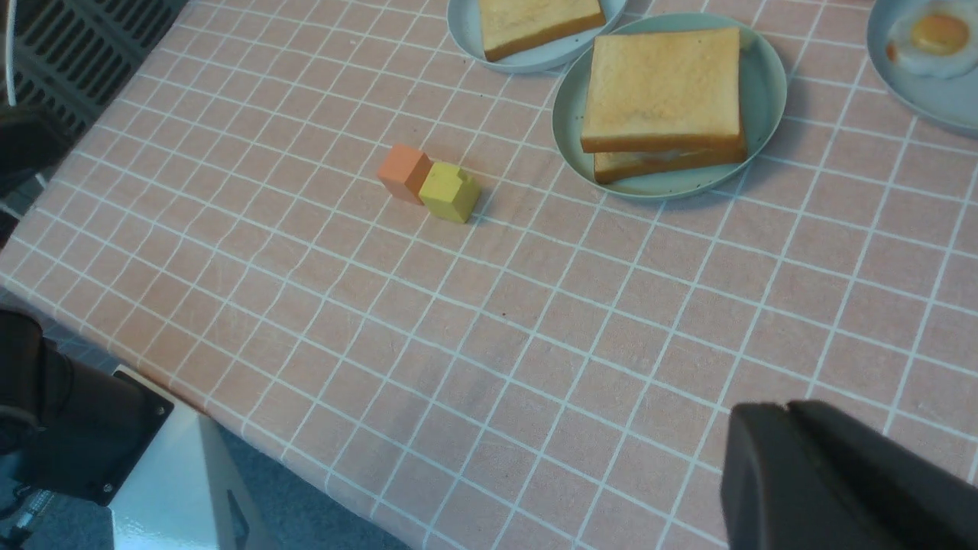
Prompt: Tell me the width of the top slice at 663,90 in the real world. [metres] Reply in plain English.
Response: The breadth of the top slice at 663,90 is about 0.115 m.

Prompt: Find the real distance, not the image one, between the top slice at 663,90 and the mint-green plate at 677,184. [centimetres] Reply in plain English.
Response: The vector from the top slice at 663,90 to the mint-green plate at 677,184 has a length of 7.4 cm.

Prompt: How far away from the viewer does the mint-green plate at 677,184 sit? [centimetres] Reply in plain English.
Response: From where the picture was taken, the mint-green plate at 677,184 is about 55.9 cm away.

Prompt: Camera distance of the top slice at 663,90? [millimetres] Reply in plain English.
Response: The camera sees the top slice at 663,90 at a depth of 547 mm.

